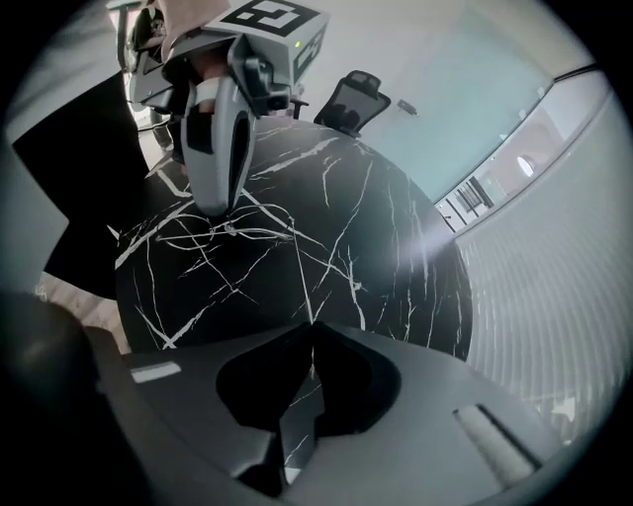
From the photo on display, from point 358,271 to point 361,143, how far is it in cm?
54.6

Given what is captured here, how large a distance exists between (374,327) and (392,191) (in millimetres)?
347

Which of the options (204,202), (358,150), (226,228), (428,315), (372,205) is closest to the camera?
(204,202)

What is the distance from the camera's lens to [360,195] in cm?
28.6

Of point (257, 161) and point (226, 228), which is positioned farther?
point (257, 161)

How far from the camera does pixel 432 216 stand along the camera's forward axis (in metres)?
0.396

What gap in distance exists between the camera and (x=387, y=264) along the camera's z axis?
21.7cm

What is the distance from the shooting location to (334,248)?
19.6 cm

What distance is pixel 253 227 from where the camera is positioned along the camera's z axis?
0.169 m

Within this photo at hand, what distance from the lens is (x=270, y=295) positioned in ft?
0.462

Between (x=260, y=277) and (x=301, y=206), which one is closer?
(x=260, y=277)

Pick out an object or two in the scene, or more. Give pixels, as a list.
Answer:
- glasses (265, 234)
- office chair (351, 98)

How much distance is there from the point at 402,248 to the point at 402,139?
153.3 centimetres

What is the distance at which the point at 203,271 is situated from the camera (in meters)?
0.127

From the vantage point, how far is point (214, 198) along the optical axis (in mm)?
94

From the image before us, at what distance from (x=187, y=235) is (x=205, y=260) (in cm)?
3.9

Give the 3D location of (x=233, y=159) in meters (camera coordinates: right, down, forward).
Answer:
(-0.079, -0.088, 0.123)

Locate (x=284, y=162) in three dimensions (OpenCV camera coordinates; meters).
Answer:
(-0.056, -0.163, 0.254)
